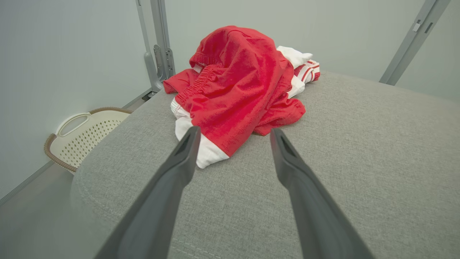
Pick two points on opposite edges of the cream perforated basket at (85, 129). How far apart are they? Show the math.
Actual size ≈ 20.9 cm
Endpoints: (54, 162), (106, 107)
Apparent size = √((106 − 54)² + (162 − 107)²) = 76 px
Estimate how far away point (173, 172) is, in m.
0.077
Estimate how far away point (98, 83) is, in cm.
53.5
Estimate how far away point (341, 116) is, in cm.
26.9
